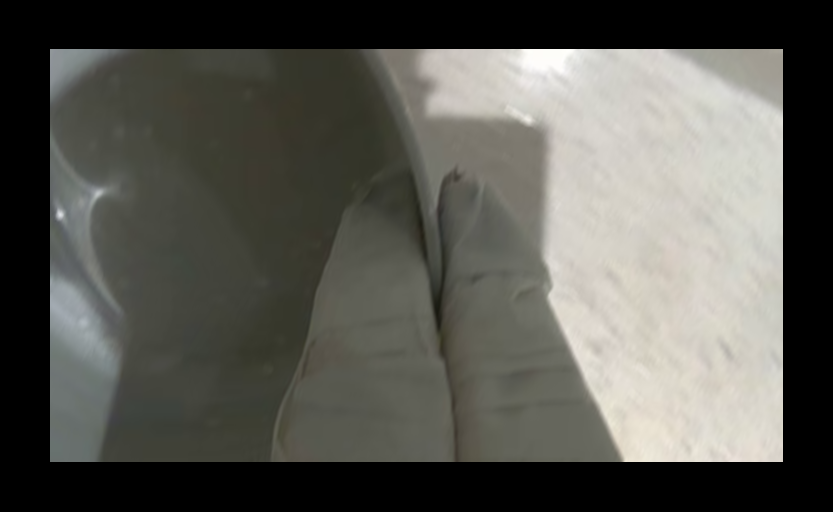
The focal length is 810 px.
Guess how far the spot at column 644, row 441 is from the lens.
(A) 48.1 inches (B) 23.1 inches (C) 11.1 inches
C
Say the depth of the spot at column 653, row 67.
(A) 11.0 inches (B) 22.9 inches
A
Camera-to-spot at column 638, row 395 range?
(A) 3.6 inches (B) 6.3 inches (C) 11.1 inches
C
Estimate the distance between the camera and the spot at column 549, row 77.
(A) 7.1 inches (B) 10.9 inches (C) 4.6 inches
B
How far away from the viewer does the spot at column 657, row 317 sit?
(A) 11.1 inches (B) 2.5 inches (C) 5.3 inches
A
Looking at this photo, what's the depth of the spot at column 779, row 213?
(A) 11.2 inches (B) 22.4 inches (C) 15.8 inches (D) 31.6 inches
A
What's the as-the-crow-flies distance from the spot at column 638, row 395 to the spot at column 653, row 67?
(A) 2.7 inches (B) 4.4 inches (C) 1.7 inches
B
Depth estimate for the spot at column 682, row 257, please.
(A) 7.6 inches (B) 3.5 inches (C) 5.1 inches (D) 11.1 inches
D
